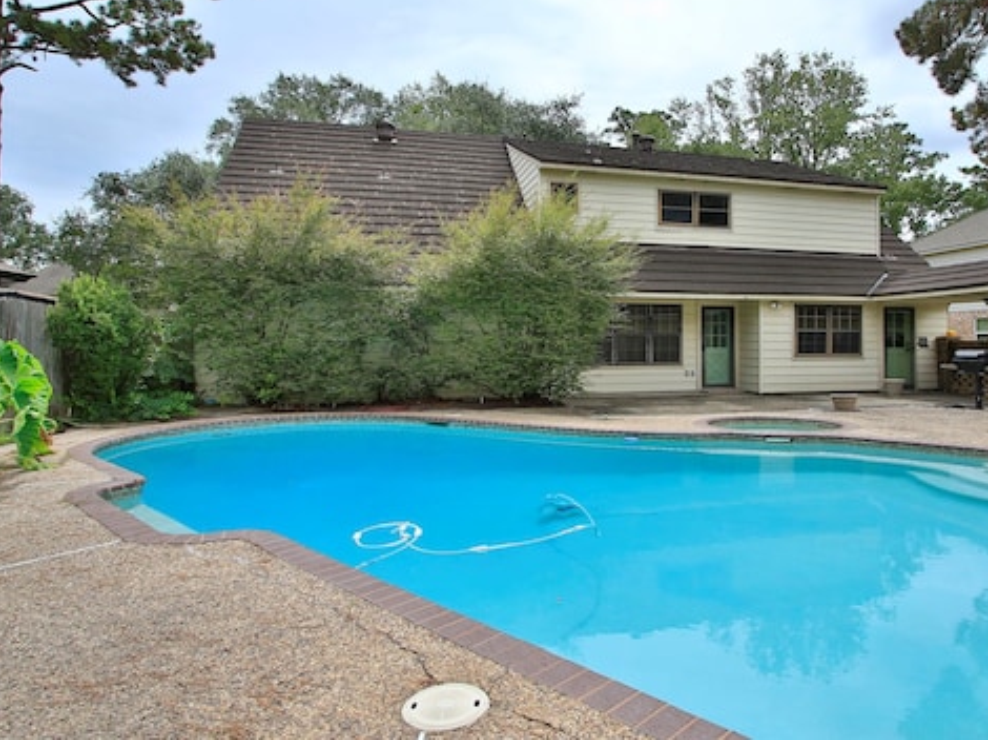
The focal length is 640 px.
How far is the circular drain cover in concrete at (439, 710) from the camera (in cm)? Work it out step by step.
Edge pixels: (400, 717), (489, 697)
Physical size: about 33.1 cm
Size in the image = sqrt((489 - 400)^2 + (717 - 697)^2) = 91 px
Distance from the camera = focal length * physical size / size in the image = 640 * 33.1 / 91 = 232.8 cm
